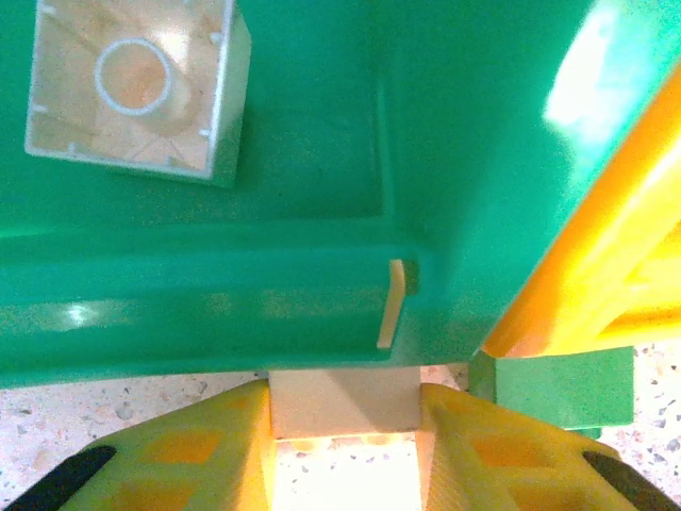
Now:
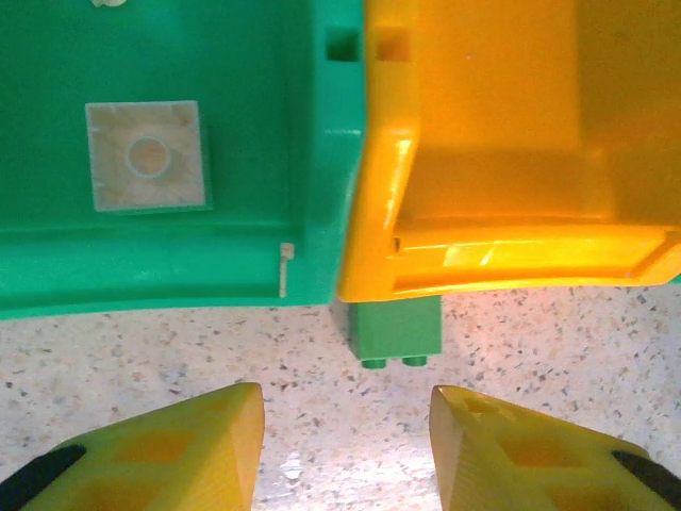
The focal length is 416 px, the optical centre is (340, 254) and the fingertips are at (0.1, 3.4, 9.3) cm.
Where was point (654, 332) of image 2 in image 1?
out of view
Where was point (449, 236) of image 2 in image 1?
out of view
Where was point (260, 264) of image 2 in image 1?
[346, 293]
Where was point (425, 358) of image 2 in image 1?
[599, 430]
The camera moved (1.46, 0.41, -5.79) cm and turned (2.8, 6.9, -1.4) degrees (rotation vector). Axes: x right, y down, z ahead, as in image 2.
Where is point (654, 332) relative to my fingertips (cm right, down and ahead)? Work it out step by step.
Match in image 1: out of view, so can't triangulate
Depth ≈ 18.5 cm
Right of the camera ≈ 14.2 cm
Down from the camera ≈ 3.5 cm
Offset = (right, down, depth) − fingertips = (14.2, 3.5, 18.5) − (0.1, 3.4, 9.3) = (14.1, 0.1, 9.2) cm
Between the fingers? no
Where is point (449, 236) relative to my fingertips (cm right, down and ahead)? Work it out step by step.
Match in image 1: out of view, so can't triangulate
Depth ≈ 11.6 cm
Right of the camera = (x − centre x) × depth ÷ focal length = (449 − 340) × 11.6 ÷ 416 = 3.0 cm
Down from the camera = (y − centre y) × depth ÷ focal length = (236 − 254) × 11.6 ÷ 416 = -0.5 cm
Offset = (right, down, depth) − fingertips = (3.0, -0.5, 11.6) − (0.1, 3.4, 9.3) = (2.9, -3.9, 2.3) cm
Between the fingers? no
